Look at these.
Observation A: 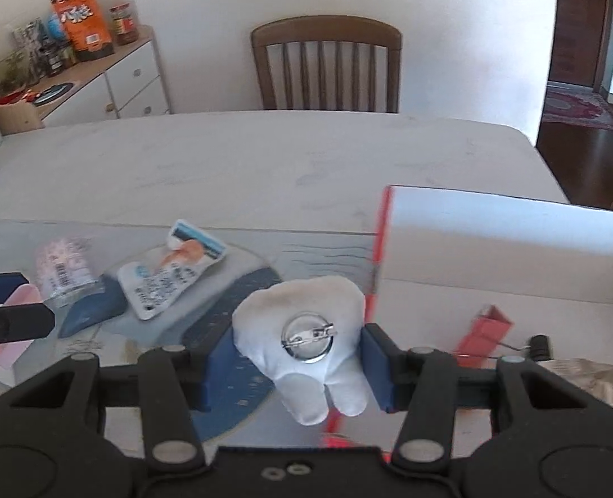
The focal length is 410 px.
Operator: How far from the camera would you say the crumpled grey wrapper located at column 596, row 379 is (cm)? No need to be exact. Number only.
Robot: 24
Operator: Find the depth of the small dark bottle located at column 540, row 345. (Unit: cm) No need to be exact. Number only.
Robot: 30
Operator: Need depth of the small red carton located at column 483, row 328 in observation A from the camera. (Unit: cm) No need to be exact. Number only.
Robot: 29
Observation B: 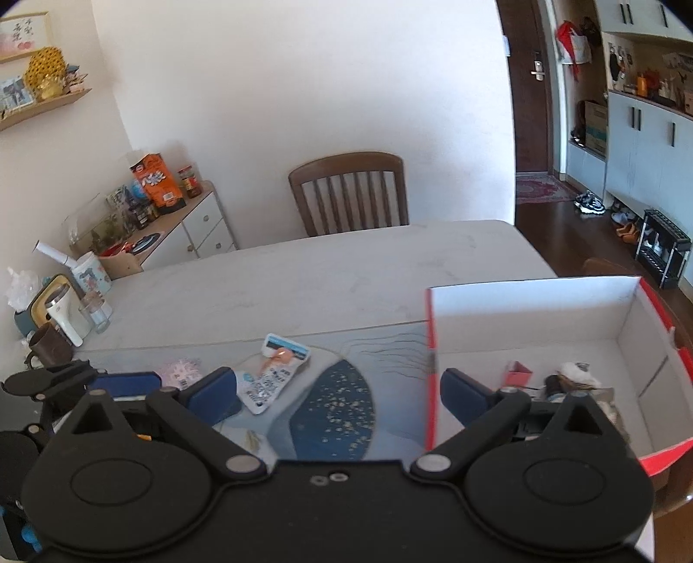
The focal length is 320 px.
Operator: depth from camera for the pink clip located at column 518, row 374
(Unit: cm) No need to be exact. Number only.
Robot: 29
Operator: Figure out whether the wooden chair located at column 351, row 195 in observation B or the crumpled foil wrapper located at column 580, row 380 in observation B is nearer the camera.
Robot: crumpled foil wrapper
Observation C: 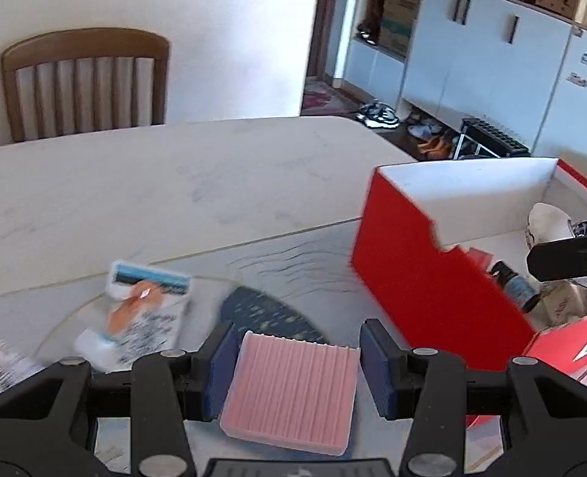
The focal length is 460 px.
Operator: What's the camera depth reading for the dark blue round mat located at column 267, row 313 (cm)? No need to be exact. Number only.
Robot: 40
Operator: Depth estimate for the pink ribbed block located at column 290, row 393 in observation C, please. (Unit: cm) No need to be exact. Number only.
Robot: 14
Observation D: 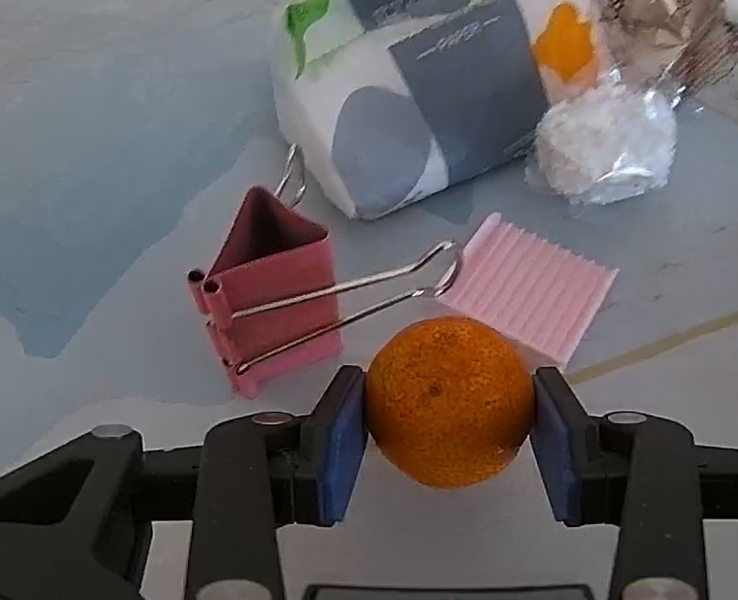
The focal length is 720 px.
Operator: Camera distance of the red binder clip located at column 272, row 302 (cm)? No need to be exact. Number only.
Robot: 18
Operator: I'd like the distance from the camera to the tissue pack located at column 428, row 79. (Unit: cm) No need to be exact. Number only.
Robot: 22
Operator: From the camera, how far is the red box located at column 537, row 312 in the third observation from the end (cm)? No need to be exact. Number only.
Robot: 33
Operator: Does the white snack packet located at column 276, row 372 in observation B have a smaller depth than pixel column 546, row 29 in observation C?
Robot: yep
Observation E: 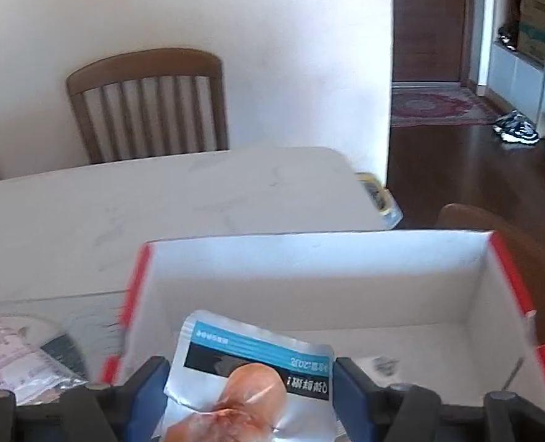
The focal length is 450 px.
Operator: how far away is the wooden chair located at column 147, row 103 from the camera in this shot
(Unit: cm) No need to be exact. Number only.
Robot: 128
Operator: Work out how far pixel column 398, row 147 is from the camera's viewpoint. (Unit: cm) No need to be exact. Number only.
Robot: 232
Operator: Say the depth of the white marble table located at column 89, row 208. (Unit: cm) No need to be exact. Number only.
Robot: 61
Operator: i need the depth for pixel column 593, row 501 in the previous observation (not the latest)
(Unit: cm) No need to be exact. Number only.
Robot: 10
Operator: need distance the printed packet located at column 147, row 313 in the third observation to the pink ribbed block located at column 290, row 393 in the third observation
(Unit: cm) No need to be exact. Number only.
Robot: 24
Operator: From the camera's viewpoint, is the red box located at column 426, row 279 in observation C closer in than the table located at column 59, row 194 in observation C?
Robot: yep
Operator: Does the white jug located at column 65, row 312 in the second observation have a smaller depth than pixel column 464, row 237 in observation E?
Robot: nope
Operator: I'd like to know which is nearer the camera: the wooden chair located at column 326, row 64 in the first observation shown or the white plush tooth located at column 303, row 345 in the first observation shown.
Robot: white plush tooth
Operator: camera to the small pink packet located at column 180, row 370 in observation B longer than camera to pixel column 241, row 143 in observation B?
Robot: nope
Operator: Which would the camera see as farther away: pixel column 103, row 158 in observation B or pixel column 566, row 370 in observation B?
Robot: pixel column 103, row 158 in observation B
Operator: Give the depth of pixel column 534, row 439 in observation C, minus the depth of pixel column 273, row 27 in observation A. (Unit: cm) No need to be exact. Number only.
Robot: -106
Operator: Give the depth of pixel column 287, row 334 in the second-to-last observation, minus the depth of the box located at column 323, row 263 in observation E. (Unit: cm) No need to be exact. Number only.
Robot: -18
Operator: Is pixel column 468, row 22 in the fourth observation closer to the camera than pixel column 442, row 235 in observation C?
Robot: yep
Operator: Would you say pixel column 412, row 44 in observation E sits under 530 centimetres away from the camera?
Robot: yep
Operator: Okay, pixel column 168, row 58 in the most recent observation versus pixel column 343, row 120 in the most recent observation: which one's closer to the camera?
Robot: pixel column 168, row 58 in the most recent observation
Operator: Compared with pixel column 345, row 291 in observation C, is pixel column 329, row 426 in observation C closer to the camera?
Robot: yep
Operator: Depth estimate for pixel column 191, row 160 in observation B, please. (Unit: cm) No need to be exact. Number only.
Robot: 124
